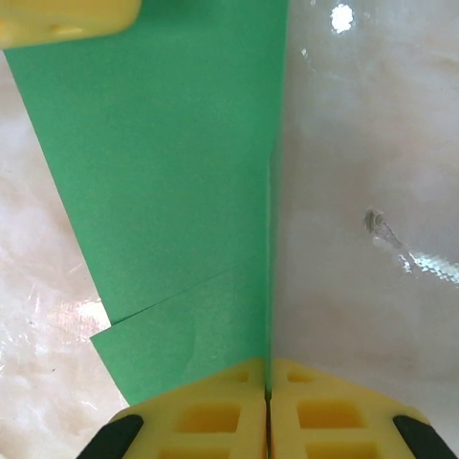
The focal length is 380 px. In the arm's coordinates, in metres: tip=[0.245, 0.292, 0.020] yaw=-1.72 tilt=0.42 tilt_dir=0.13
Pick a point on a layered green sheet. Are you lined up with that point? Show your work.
Layered green sheet: pixel (156, 119)
Going straight down, the gripper lands at: (275, 357)
Offset right in the image ≈ -0.031 m
Offset up in the image ≈ 0.067 m
Image right, in the arm's axes = (cos(yaw), sin(yaw)) = (cos(-1.72), sin(-1.72)) = (-0.149, -0.989)
Image up, in the arm's axes = (-sin(yaw), cos(yaw)) = (0.989, -0.149)
Move = offset right · image right + offset up · image up = -0.031 · (-0.149, -0.989) + 0.067 · (0.989, -0.149) = (0.071, 0.021) m
Target = tip + move = (0.245, 0.292) + (0.071, 0.021) = (0.316, 0.313) m
Length of the move = √(0.071² + 0.021²) = 0.074 m
Lined up (within 0.02 m)? 0.074 ≥ 0.02, so no
